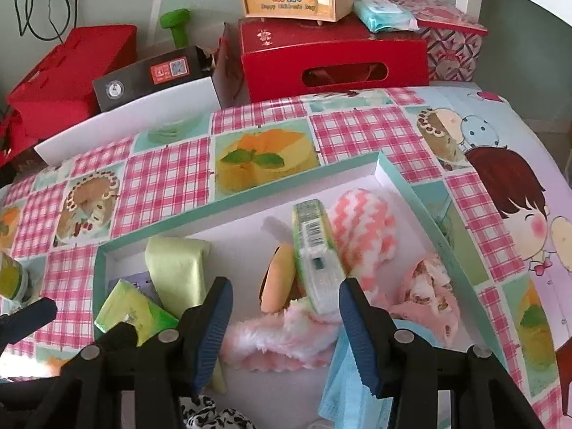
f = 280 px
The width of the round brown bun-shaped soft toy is 0.7 inches.
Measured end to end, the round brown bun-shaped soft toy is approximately 1.9 inches.
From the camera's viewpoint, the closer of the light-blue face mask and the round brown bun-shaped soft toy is the light-blue face mask.
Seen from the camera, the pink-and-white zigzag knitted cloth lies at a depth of 7.3 inches.
